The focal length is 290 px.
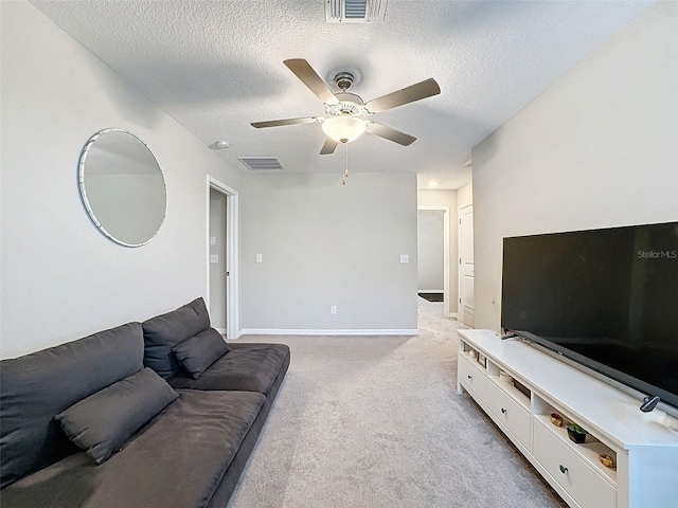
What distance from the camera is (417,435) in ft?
6.66

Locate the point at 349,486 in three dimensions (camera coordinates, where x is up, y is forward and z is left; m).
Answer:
(-1.26, 1.59, -0.05)

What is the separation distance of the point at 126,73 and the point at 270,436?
2.66 metres

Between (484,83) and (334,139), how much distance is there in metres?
1.15

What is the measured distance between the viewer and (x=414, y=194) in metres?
4.52

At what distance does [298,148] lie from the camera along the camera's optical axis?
3.44m

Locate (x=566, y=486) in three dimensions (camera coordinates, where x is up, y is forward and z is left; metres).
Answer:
(-1.07, 1.36, -1.05)

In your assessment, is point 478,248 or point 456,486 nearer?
point 456,486

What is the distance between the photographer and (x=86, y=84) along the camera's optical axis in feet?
5.77

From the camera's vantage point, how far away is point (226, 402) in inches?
68.2

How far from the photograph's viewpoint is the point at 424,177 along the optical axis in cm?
480

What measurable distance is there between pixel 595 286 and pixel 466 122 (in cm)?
182

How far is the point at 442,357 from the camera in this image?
3545 millimetres

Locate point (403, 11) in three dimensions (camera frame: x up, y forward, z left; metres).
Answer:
(1.24, 1.50, -0.33)

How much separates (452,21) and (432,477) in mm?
2493

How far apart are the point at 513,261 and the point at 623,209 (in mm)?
823

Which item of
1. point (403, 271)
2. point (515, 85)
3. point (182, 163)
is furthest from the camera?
point (403, 271)

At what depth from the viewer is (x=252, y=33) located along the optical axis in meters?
1.65

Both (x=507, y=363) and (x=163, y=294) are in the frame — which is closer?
(x=507, y=363)

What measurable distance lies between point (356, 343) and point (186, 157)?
10.0 feet

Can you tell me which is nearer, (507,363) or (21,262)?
(21,262)

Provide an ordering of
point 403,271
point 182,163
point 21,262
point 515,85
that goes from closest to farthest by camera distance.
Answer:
point 21,262, point 515,85, point 182,163, point 403,271

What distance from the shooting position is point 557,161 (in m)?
2.12
